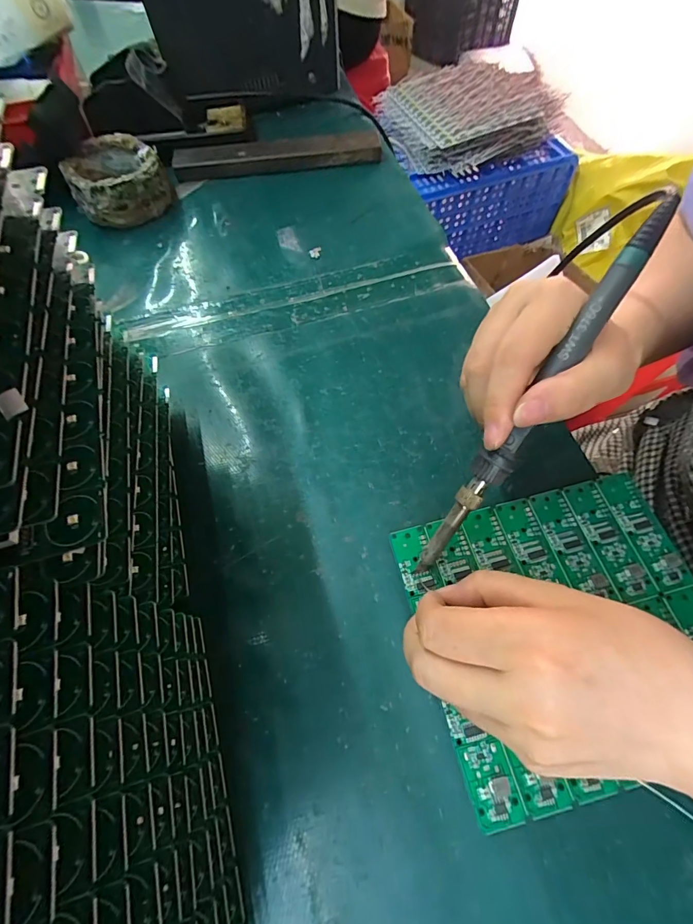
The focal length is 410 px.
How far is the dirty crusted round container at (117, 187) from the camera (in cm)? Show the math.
Edge pixels: (98, 137), (139, 226)
Real span ≈ 9.4 cm
Span in pixels = √((139 − 98)² + (226 − 137)²) = 98 px
Distance from the camera = focal length × real span ÷ span in pixels = 410 × 9.4 ÷ 98 = 39.3 cm
